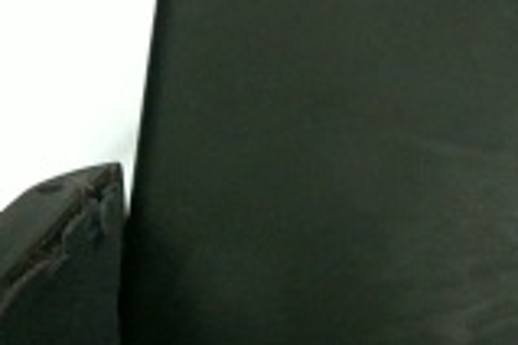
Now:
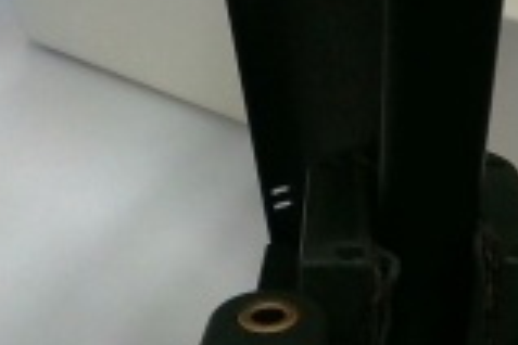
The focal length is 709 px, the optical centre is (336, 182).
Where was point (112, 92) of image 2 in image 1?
out of view
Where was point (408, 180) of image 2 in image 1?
moved
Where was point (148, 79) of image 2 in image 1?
out of view
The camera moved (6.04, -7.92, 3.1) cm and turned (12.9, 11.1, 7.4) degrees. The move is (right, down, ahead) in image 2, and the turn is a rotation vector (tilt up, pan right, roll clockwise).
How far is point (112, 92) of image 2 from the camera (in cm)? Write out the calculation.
Same point in image 1: out of view, so can't triangulate
Estimated depth: about 32.6 cm
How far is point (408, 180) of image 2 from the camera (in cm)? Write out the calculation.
Same point in image 1: it moved, so can't triangulate
Estimated depth: about 8.0 cm
